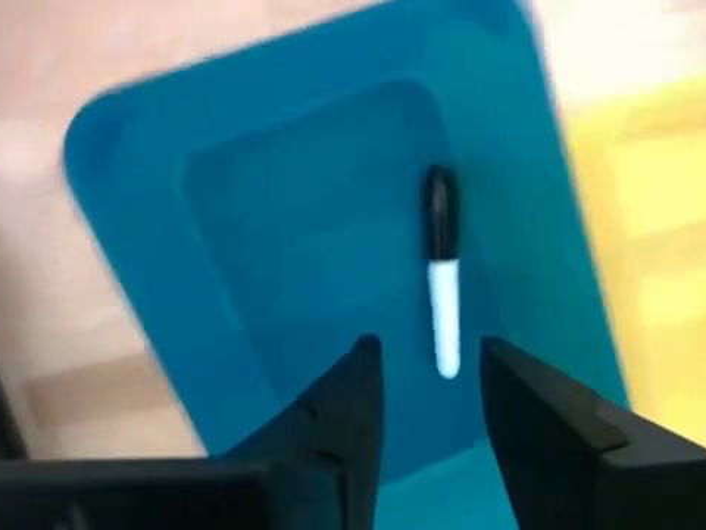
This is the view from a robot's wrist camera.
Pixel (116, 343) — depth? 20.4 cm.
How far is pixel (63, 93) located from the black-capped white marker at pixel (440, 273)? 15.9 cm.
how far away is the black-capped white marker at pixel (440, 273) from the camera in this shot 20.0 cm.
